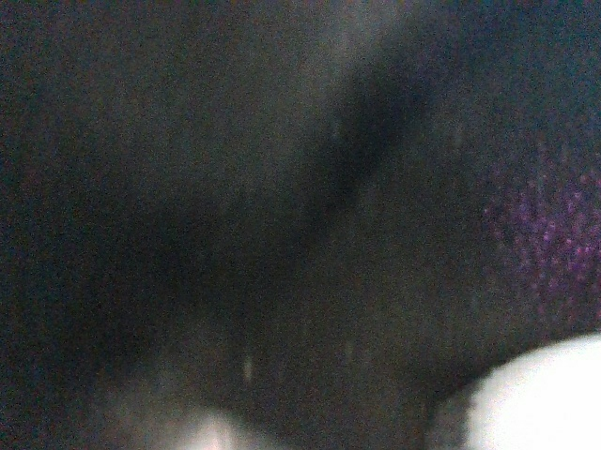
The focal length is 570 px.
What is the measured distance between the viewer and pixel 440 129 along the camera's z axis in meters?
0.06

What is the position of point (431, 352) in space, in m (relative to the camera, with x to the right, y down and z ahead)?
(0.013, 0.013, 0.059)

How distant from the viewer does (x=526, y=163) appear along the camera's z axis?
5.9 cm

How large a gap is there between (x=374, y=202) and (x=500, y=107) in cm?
1.6

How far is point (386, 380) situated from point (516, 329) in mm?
14

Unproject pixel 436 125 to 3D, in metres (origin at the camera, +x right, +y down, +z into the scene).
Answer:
(0.014, -0.010, 0.059)

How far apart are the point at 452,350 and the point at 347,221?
0.02 m

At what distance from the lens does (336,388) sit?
0.06m

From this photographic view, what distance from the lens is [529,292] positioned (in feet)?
0.20

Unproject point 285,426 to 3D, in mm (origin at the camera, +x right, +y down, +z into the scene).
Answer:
(-2, 21, 59)

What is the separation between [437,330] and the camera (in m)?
0.06

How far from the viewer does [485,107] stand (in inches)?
2.31

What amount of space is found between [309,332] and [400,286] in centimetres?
1.1

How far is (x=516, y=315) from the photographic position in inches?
2.35

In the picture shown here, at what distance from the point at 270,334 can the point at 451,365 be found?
1.9 cm

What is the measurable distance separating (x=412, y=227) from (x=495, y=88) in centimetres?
1.6

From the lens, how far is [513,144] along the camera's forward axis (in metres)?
0.06

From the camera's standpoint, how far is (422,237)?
5.9 cm
